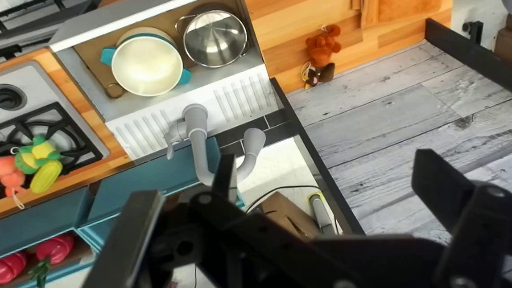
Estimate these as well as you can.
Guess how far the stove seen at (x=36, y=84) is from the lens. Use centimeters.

53.4 centimeters, roughly.

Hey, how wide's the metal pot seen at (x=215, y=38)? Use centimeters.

Somewhere near 12.4 centimeters.

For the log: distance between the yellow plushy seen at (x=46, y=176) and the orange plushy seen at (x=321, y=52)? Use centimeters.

Just about 56.3 centimeters.

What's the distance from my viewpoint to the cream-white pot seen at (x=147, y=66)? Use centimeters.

The cream-white pot seen at (x=147, y=66) sits about 65.9 centimeters away.

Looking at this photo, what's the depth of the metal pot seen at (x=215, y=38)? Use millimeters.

It's roughly 640 millimeters from the lens.

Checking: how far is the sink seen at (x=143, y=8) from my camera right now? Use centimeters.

The sink seen at (x=143, y=8) sits about 56.2 centimeters away.

